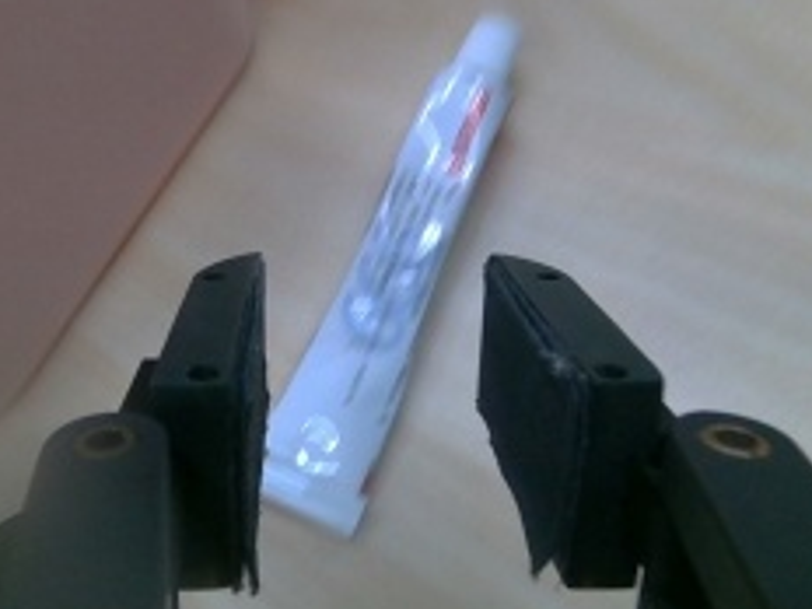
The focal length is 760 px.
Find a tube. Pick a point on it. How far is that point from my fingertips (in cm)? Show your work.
Where the fingertips would meet: at (370, 313), depth ≈ 11.2 cm
Tube: at (400, 271), depth ≈ 18.6 cm
Forward = object depth − fingertip depth = 18.6 − 11.2 = 7.4 cm
Right of the fingertips ≈ 1.3 cm
Down from the fingertips ≈ -0.6 cm
Straight-line distance = √(forward² + right² + down²) = √(7.4² + 1.3² + (-0.6)²) = 7.5 cm
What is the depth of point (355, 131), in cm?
20.9
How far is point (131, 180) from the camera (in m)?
0.201
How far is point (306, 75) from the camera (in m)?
0.218
